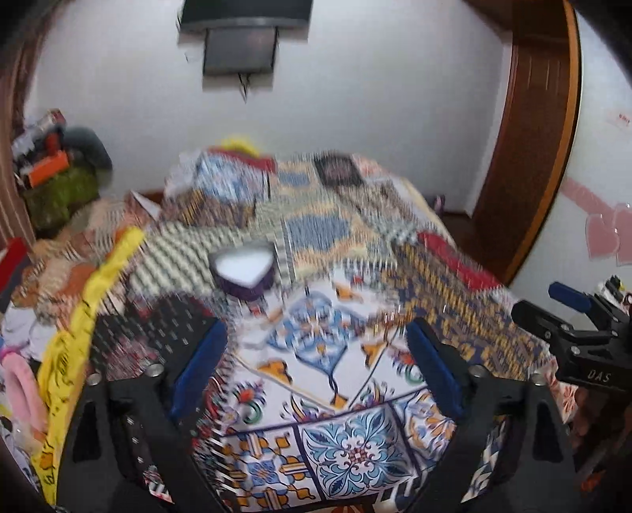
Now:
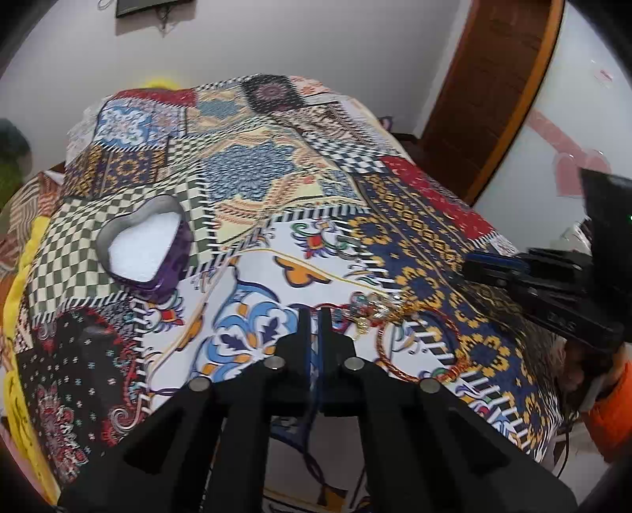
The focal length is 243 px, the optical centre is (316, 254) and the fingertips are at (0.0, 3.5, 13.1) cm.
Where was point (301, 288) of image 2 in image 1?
[345, 301]
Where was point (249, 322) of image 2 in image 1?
[312, 312]
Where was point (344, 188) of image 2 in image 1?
[383, 250]
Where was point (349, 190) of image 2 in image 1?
[386, 252]
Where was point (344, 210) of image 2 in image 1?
[380, 263]
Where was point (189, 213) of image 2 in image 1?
[276, 254]
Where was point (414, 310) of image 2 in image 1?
[413, 321]
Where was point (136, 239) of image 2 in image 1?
[237, 261]
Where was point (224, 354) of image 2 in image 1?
[295, 325]
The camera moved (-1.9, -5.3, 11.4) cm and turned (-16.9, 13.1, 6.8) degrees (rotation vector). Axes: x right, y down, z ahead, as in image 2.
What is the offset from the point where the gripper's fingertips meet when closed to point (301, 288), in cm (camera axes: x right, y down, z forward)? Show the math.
Match in image 1: (345, 301)
Lens distortion: small
Corrected for the turn = (345, 301) rotated by (16.9, -13.1, -6.8) degrees = (290, 228)
Disparity in y = 228 - 288 = -60 px
Pixels from centre = 228 - 254 = -26 px
Depth = (focal length * move down - pixels from centre * move ahead) / disparity = (243 * (-5.3) - (-26) * 11.4) / (-60) = (-1287.9 - (-296.4)) / (-60) = -991.5 / (-60) = 16.5 cm
Right of the camera = (x - centre x) * depth / focal length = (301 - 316) * 16.5 / 243 = -1.0 cm
Down from the camera = (y - centre y) * depth / focal length = (288 - 254) * 16.5 / 243 = 2.3 cm
From the fingertips = (right, down, depth) - fingertips = (-1.0, 2.3, 16.5) - (0.0, 3.5, 13.1) = (-1.0, -1.2, 3.4) cm
Would closing now pinch that exact spot? no
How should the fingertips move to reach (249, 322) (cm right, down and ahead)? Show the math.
Match in image 1: (312, 312)
Lens distortion: small
Corrected for the turn = (312, 312) rotated by (16.9, -13.1, -6.8) degrees = (259, 243)
Disparity in y = 243 - 322 = -79 px
Pixels from centre = 243 - 254 = -11 px
Depth = (focal length * move down - pixels from centre * move ahead) / disparity = (243 * (-5.3) - (-11) * 11.4) / (-79) = (-1287.9 - (-125.4)) / (-79) = -1162.5 / (-79) = 14.7 cm
Right of the camera: about -4.3 cm
Down from the camera: about 4.4 cm
From the fingertips = (right, down, depth) - fingertips = (-4.3, 4.4, 14.7) - (0.0, 3.5, 13.1) = (-4.3, 0.9, 1.6) cm
Would closing now pinch that exact spot? maybe
